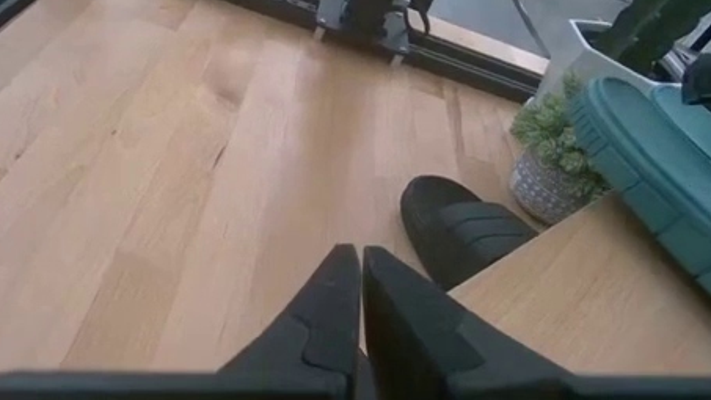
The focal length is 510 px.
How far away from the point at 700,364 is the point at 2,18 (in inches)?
23.51

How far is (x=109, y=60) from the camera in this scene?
18.62 inches

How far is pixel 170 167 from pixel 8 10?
256 mm

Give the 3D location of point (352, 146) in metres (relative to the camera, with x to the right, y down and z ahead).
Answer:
(-0.004, -0.054, 0.517)

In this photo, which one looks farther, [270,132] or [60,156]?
[270,132]

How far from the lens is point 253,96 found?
0.52 meters

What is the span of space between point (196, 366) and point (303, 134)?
0.27 meters

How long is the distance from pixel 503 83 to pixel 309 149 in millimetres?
357

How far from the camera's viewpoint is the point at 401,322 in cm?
7.1

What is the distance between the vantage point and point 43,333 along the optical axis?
0.28m

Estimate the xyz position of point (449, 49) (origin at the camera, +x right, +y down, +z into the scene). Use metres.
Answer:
(0.133, -0.216, 0.735)

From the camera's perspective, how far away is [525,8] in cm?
388.7

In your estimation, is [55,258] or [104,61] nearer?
[55,258]

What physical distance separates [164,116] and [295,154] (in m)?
0.12

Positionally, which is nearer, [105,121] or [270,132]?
[105,121]

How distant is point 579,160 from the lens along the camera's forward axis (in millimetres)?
469

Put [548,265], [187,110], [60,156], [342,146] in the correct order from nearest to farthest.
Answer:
[548,265] < [60,156] < [187,110] < [342,146]

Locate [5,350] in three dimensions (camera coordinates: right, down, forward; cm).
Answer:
(-19.4, 8.4, 26.4)

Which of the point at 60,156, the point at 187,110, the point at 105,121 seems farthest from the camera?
the point at 187,110

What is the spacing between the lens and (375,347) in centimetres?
8.8

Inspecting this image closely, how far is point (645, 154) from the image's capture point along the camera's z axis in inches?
10.99

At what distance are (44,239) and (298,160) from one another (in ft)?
0.74

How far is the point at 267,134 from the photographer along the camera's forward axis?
18.94 inches
